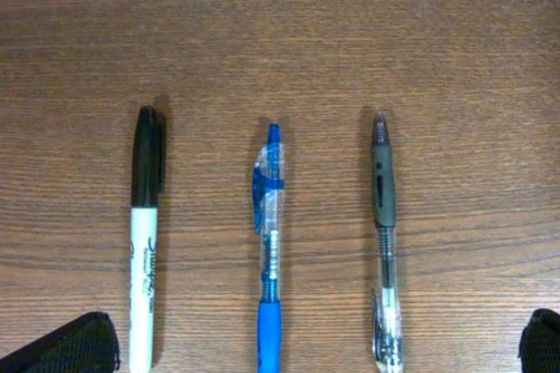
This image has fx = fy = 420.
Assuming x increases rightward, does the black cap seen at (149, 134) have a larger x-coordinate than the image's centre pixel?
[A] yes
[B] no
B
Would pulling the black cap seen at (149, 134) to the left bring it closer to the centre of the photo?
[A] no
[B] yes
A
